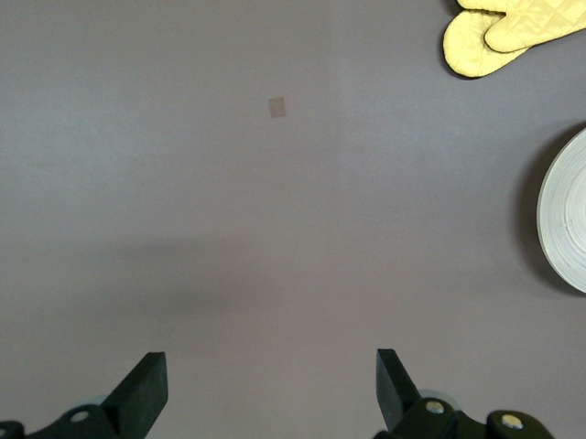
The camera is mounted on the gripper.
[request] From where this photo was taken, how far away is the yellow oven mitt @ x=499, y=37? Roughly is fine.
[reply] The depth is 52 cm.
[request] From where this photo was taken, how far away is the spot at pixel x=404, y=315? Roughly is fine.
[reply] The depth is 60 cm.
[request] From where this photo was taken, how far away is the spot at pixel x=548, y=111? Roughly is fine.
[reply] The depth is 56 cm.
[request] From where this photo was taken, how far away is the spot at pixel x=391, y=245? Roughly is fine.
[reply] The depth is 58 cm.
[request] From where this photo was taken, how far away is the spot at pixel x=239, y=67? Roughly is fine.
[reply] The depth is 55 cm.
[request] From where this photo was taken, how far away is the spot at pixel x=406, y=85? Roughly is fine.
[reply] The depth is 55 cm.
